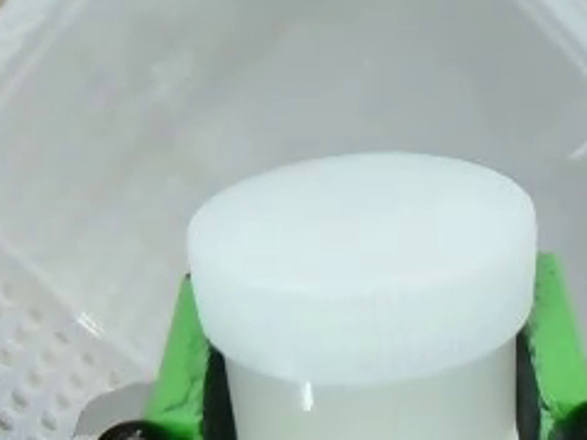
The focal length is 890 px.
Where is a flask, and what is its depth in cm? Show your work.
Pixel: (360, 260)
Edges: (231, 403), (514, 398)
Size in the image = √((514 − 231)² + (403 − 398)²) = 283 px
Physical size ≈ 4.2 cm
Distance = focal length × physical size ÷ size in the image = 890 × 4.2 ÷ 283 = 13.2 cm
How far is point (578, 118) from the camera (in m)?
0.263
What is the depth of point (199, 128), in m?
0.272
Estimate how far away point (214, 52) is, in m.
0.264
